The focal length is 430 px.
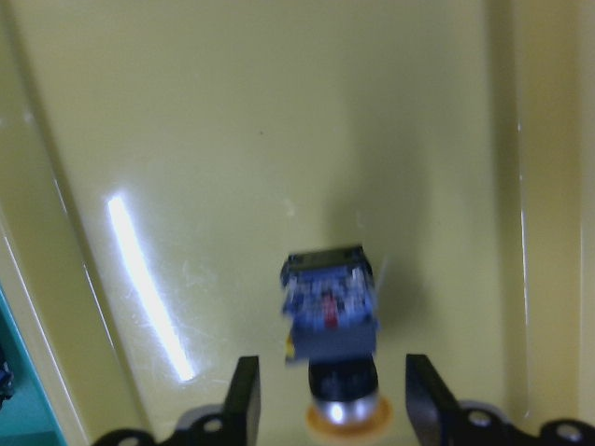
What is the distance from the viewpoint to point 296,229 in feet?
0.691

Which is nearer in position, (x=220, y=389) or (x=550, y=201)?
(x=550, y=201)

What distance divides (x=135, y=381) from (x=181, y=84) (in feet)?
0.530

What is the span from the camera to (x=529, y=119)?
0.186 m

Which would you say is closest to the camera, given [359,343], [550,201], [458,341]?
[359,343]

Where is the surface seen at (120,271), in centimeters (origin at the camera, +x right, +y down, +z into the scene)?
(-9.0, 2.5, 22.2)

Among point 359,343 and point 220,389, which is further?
point 220,389

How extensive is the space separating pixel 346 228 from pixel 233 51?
0.310ft

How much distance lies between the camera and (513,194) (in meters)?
0.198

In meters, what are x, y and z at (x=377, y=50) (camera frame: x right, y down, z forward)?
(0.034, -0.074, 0.185)

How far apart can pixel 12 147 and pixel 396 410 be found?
231 millimetres

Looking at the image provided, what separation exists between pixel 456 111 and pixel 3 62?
0.200 m

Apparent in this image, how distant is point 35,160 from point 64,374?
0.337 feet

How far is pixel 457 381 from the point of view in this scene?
23.1 cm

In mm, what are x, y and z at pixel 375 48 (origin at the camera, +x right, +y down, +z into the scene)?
(33, -75, 185)

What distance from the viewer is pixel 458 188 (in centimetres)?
20.1

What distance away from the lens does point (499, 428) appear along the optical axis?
0.106m

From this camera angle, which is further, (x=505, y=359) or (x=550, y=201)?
(x=505, y=359)

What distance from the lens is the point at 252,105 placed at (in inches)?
7.67

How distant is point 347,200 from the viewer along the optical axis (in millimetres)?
205

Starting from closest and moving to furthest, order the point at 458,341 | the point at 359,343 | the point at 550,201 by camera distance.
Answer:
the point at 359,343
the point at 550,201
the point at 458,341

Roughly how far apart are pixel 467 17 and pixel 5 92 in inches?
7.90

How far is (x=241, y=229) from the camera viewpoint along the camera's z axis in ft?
0.697
